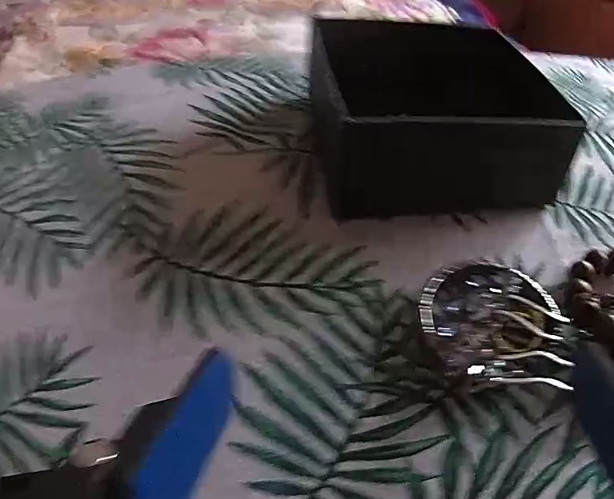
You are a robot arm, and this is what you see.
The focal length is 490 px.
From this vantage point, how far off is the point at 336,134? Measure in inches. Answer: Roughly 8.1 inches
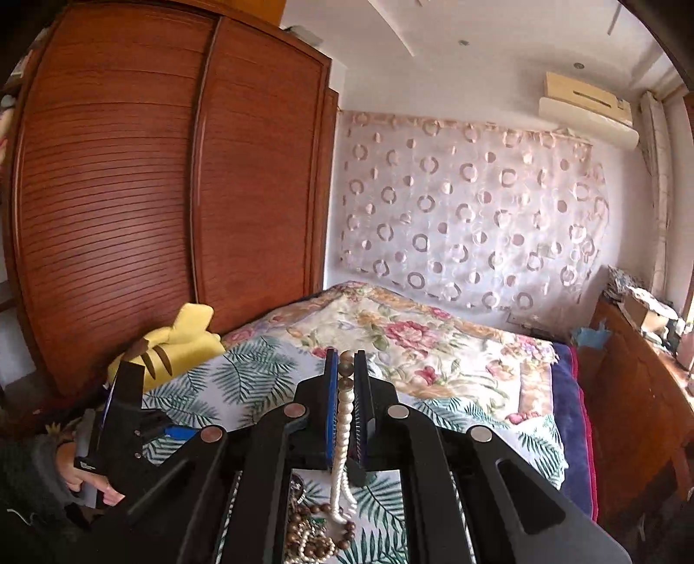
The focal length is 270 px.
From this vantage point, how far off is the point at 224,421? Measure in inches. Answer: Roughly 14.1 inches
